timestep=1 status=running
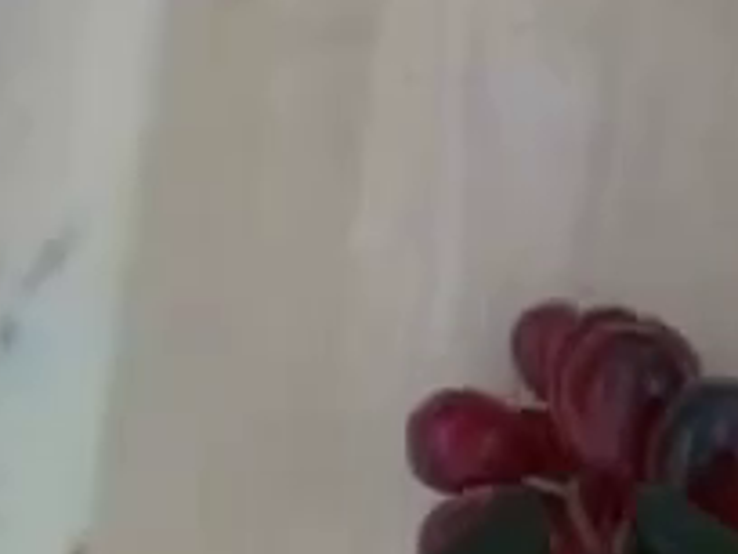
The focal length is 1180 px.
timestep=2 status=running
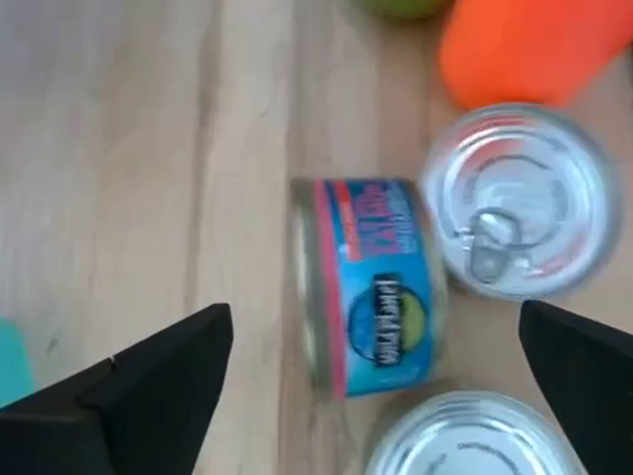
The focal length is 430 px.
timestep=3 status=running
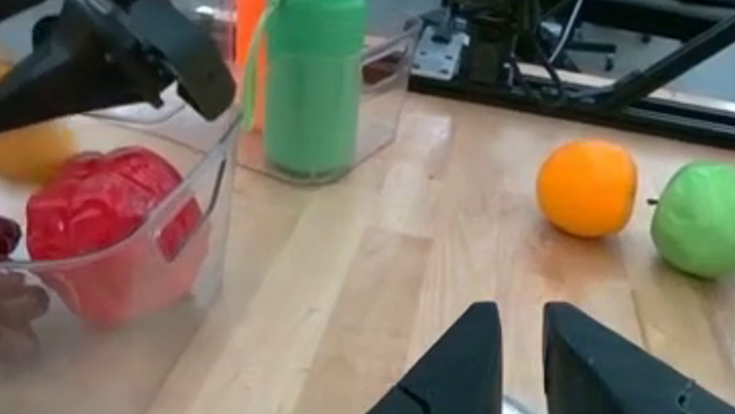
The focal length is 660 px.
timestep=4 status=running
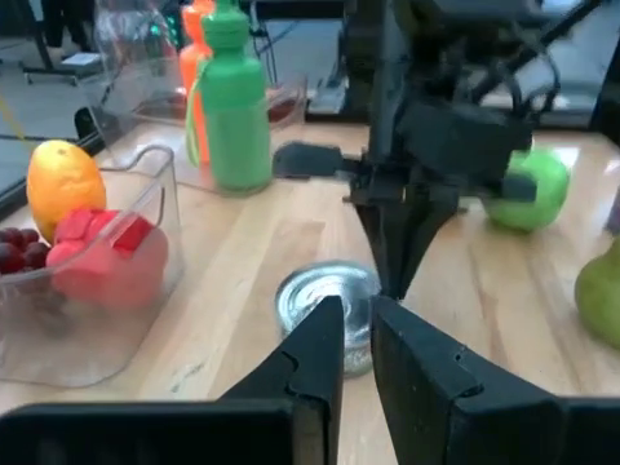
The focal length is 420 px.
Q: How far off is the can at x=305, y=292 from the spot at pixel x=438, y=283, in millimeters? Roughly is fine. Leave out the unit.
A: 122
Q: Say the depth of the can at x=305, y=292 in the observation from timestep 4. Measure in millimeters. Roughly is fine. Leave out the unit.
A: 311
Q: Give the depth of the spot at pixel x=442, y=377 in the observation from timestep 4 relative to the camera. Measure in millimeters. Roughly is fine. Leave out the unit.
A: 64
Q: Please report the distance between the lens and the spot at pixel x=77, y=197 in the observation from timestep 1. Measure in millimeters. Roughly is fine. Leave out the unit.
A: 248
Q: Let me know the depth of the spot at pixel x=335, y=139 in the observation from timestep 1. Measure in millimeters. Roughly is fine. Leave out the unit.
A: 239
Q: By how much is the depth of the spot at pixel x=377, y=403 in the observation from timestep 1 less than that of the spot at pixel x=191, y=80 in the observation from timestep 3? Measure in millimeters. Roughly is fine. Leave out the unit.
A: 50
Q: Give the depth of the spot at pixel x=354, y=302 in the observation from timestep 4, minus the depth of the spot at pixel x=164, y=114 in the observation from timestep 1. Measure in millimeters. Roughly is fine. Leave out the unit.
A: 52
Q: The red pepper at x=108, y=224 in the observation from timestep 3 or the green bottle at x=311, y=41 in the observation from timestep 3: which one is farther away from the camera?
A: green bottle
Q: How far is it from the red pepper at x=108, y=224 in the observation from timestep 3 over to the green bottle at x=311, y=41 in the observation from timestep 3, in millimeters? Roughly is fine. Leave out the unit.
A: 206
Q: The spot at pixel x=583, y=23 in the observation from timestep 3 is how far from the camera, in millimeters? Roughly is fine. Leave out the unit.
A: 1058
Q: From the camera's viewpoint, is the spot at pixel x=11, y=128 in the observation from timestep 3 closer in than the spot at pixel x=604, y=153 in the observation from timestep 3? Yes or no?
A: yes
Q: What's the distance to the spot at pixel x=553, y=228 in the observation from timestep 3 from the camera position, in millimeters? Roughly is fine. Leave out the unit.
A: 492
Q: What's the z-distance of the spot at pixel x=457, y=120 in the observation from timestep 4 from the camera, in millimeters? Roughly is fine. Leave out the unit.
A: 213
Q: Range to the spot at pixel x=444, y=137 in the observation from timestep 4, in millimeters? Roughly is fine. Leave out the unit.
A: 218
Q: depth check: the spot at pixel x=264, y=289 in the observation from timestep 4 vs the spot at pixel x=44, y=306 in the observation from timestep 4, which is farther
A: spot at pixel x=264, y=289 in the observation from timestep 4
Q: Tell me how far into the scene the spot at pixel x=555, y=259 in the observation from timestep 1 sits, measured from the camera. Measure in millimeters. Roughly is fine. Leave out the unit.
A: 230
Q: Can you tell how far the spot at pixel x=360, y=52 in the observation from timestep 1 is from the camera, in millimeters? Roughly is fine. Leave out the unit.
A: 239
